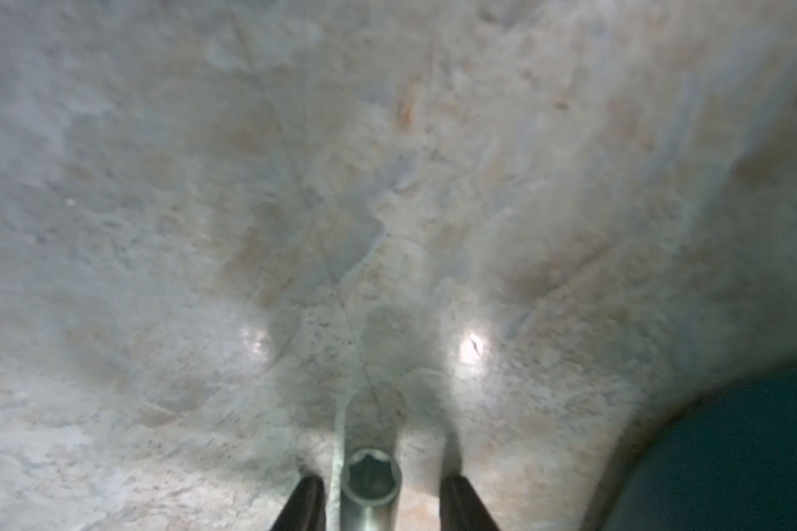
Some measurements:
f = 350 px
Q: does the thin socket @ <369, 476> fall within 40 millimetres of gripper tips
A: Yes
